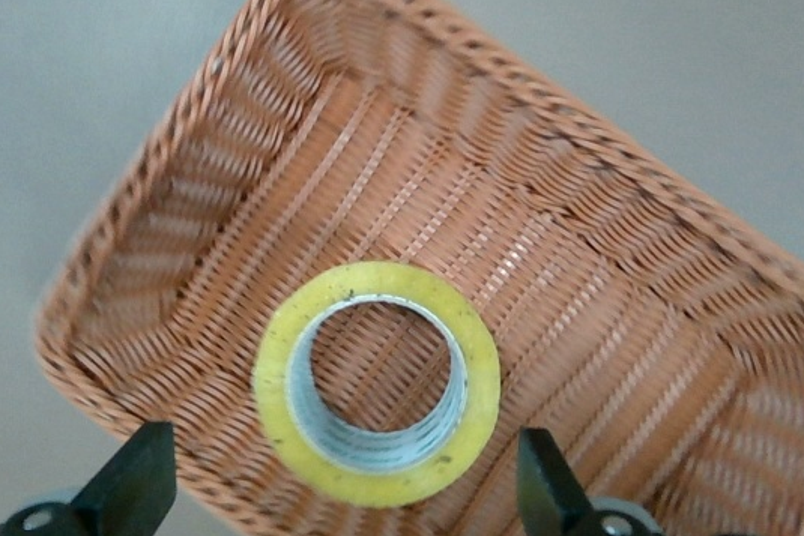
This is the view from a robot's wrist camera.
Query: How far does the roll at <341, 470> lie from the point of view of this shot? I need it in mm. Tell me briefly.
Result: From where the picture was taken, the roll at <341, 470> is about 266 mm away.
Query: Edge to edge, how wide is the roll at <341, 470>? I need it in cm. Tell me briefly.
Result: Side to side, the width of the roll at <341, 470> is about 11.1 cm.
